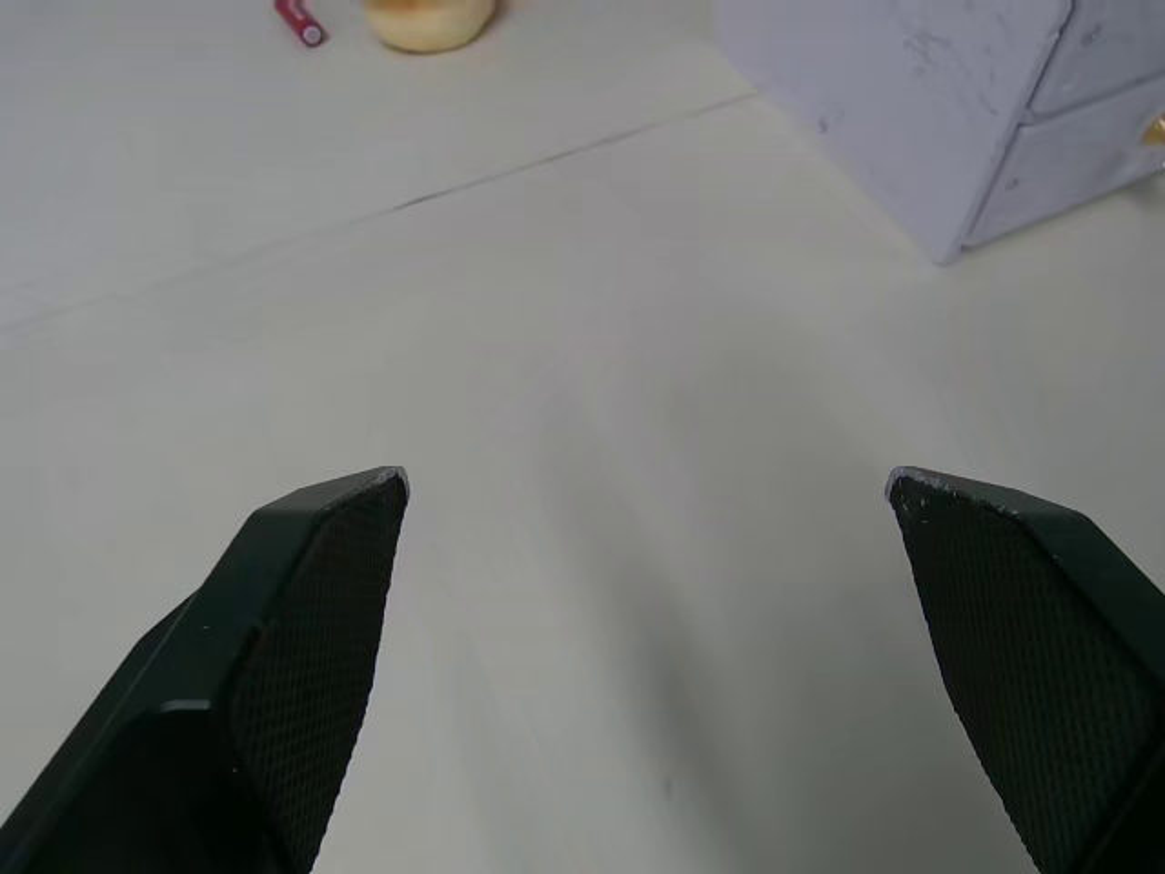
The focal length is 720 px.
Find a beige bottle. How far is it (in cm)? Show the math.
Pixel: (450, 28)
Edges: (372, 26), (485, 26)
Apparent size = 485 - 372 = 113 px
Physical size ≈ 6.1 cm
Depth = focal length * physical size / apparent size = 720 * 6.1 / 113 = 38.9 cm
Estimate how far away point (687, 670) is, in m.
0.209
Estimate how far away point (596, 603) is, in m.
0.225
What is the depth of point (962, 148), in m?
0.251
